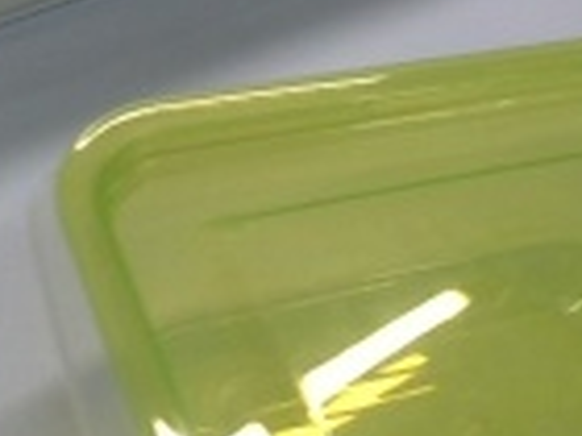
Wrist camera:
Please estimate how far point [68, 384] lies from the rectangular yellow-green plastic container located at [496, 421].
8.4 cm
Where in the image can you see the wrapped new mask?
Not in frame
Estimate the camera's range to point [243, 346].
17.9 cm
